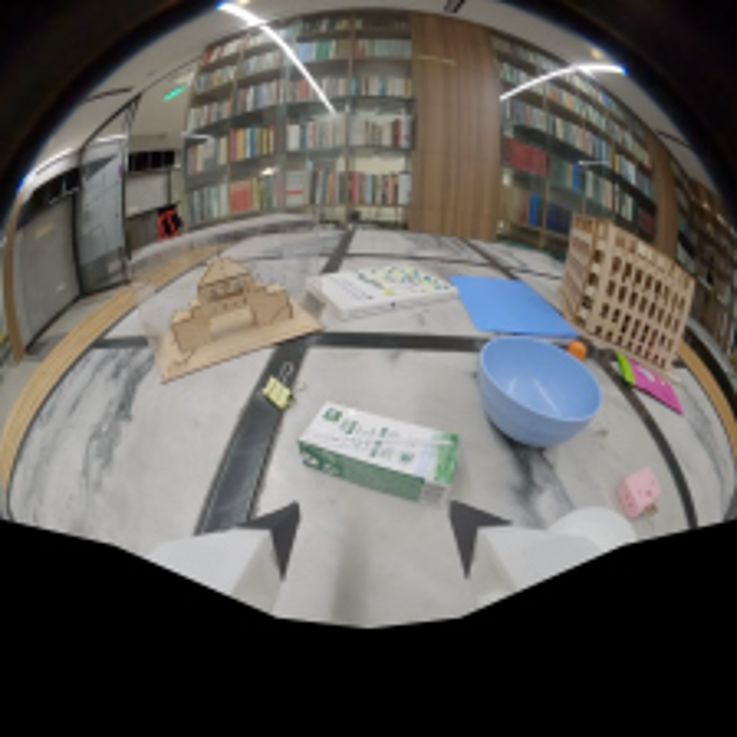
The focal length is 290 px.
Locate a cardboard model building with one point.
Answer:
(225,320)

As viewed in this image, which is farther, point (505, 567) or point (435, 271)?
point (435, 271)

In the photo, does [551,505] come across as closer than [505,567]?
No

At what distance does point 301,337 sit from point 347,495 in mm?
284

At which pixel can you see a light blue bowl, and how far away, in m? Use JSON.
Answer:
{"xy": [537, 389], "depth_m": 0.323}

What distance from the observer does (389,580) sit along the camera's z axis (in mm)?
166

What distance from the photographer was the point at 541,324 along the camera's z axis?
50.1 cm

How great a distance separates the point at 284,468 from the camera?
247 mm

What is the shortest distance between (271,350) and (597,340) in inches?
25.59

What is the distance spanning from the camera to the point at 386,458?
0.713 ft

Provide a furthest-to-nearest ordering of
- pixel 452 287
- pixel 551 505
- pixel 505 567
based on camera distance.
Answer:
pixel 452 287 > pixel 551 505 > pixel 505 567

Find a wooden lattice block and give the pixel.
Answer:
[626, 294]

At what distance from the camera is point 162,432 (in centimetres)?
26.6

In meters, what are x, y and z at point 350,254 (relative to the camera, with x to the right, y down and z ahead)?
(-0.062, -0.395, 0.926)

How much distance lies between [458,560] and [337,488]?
120mm

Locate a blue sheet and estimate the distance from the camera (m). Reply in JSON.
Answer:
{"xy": [511, 307], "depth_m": 0.561}

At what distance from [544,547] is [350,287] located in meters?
0.560

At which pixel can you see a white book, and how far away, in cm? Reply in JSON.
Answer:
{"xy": [376, 291], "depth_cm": 56.0}

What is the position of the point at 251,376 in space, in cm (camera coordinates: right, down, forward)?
(-15.5, 0.8, 36.0)

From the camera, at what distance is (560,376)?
300 millimetres

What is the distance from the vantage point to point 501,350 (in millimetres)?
319

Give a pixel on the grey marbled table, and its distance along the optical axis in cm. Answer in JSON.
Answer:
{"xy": [133, 445], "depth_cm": 24.2}

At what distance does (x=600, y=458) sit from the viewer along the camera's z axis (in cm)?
24.1
